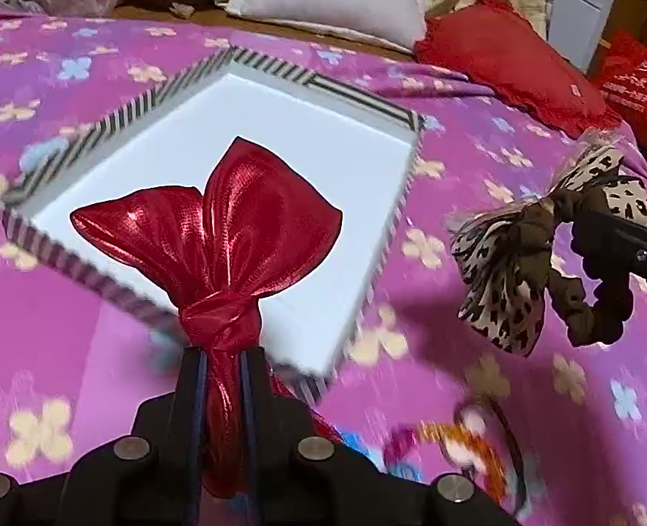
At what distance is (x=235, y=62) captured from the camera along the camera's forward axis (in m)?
0.45

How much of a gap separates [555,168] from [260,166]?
547mm

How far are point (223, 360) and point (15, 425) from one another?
5.95 inches

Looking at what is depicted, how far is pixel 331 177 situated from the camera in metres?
0.38

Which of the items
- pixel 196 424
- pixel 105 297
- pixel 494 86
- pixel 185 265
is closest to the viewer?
pixel 196 424

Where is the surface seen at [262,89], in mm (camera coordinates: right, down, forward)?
(-61, -187, 459)

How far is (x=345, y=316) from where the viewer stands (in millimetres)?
282

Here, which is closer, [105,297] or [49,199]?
[105,297]

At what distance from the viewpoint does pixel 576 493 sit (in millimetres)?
235

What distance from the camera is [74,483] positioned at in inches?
2.26

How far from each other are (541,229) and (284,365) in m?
0.14

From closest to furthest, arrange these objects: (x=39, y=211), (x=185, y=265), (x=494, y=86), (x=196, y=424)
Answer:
(x=196, y=424) → (x=185, y=265) → (x=39, y=211) → (x=494, y=86)

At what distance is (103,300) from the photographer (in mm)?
241

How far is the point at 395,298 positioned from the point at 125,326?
176 mm

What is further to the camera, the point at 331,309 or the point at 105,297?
the point at 331,309

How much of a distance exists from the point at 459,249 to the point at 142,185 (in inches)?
8.84

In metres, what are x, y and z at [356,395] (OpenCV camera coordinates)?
(0.021, 0.074, 0.248)

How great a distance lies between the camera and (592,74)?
1137 mm

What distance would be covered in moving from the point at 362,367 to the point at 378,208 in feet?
0.49

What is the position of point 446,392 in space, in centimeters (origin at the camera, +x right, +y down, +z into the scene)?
(7.8, 7.9, 26.5)

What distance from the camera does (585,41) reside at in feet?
3.59

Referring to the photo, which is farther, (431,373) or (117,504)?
(431,373)

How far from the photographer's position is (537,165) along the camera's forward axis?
1.770ft
